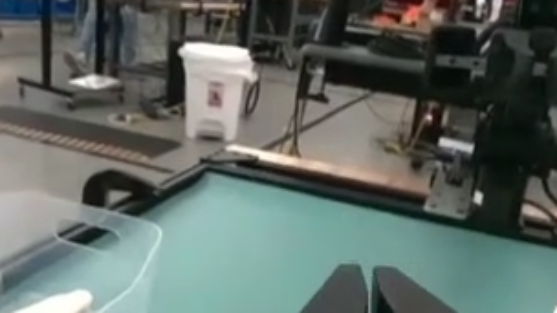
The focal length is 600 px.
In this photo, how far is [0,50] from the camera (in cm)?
539.1

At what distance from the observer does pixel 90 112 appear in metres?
4.272

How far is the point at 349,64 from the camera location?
3.585 ft

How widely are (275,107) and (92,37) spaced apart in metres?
1.544

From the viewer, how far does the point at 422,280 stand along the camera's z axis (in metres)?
0.543

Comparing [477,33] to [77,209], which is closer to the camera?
[77,209]

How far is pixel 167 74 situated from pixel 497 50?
14.125 feet

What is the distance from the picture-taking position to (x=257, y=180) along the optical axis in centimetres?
76.1

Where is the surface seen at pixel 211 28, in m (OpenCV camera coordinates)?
(-0.595, -1.154, 5.481)

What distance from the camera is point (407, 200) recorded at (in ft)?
2.430

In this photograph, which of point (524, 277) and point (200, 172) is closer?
point (524, 277)

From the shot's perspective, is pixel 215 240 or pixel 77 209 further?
pixel 215 240

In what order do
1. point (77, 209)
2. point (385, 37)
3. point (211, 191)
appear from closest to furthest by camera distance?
1. point (77, 209)
2. point (211, 191)
3. point (385, 37)

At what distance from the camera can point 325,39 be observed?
3.763ft

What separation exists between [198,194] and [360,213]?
0.190m

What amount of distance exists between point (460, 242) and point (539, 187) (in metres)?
0.210

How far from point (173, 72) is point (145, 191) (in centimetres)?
400.8

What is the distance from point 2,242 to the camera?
1.467 feet

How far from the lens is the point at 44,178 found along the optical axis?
306.5cm

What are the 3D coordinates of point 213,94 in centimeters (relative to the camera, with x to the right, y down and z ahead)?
(-41.5, -40.0, 391.4)

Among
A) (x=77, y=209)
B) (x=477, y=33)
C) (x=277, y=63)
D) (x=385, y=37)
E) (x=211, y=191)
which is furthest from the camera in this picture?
(x=277, y=63)

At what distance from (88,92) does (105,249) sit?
14.158 feet

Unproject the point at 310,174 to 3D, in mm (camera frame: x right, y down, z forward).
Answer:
(44, 25, 798)
